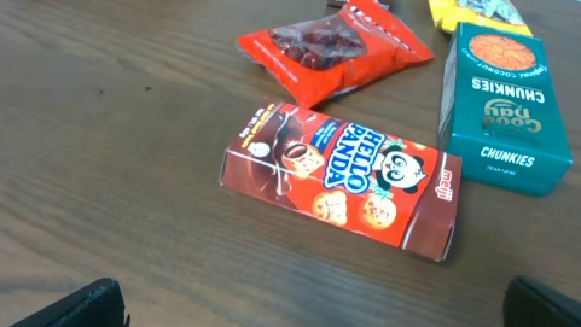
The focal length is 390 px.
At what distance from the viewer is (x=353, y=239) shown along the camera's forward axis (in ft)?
0.819

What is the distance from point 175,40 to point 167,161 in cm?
15.9

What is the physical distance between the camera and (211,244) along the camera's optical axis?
0.244m

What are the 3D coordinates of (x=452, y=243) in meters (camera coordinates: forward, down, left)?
(0.251, 0.052, -0.106)

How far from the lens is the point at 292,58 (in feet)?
1.063

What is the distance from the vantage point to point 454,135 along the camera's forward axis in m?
0.256

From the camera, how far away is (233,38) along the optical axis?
1.297ft

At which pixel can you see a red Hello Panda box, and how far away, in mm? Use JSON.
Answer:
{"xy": [340, 175], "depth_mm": 228}

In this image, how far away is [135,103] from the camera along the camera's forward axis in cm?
32.6

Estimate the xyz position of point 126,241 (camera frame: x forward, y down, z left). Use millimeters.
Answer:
(243, 48, 100)

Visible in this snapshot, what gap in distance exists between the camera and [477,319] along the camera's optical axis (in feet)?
0.716

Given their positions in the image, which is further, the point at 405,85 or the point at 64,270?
the point at 405,85

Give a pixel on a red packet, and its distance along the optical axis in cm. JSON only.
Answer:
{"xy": [333, 47], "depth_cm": 33.7}

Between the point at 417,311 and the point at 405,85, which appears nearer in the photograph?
the point at 417,311

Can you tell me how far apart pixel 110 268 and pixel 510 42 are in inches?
13.97

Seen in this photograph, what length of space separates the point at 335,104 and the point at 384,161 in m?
0.114

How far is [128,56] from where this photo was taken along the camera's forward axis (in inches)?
14.51

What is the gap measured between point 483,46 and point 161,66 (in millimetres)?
284

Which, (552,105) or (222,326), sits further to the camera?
(552,105)
